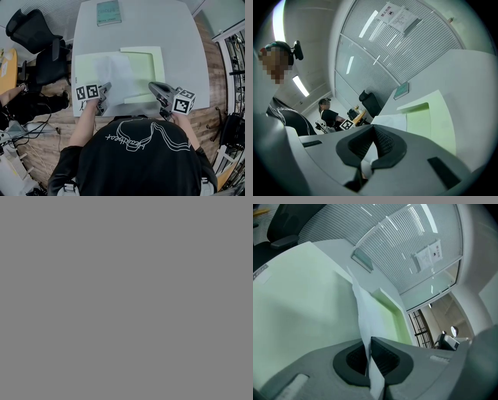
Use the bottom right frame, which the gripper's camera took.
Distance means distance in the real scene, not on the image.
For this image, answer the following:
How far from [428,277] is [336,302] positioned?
145.6cm

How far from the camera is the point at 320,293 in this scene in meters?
0.111

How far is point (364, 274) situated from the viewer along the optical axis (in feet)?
1.216

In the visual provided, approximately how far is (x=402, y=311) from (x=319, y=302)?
382 mm

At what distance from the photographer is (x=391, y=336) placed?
0.795ft

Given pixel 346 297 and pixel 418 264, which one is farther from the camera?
pixel 418 264

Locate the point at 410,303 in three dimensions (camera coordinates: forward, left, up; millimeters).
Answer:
(1845, -1037, -58)

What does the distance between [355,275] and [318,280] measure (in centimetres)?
18.7

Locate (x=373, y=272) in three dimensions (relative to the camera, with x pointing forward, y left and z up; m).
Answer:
(0.549, 0.014, 0.259)

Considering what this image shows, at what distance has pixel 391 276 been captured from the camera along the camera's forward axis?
3.096 ft

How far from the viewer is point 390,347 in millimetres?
68

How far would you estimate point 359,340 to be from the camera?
0.277ft

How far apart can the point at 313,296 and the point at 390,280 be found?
3.364 ft

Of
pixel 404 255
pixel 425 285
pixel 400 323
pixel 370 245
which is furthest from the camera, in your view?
pixel 425 285

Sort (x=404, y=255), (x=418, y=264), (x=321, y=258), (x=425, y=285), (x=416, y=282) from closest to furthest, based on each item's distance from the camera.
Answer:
(x=321, y=258) < (x=404, y=255) < (x=418, y=264) < (x=416, y=282) < (x=425, y=285)

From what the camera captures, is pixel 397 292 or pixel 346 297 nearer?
pixel 346 297

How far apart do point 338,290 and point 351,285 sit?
2.61 inches

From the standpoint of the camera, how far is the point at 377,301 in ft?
1.003

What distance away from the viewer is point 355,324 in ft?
0.502

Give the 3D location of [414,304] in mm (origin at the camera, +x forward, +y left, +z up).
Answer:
(1878, -1210, -85)

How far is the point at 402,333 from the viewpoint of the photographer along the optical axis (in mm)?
290

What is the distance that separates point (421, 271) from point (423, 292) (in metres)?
0.859

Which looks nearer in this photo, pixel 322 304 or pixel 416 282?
pixel 322 304
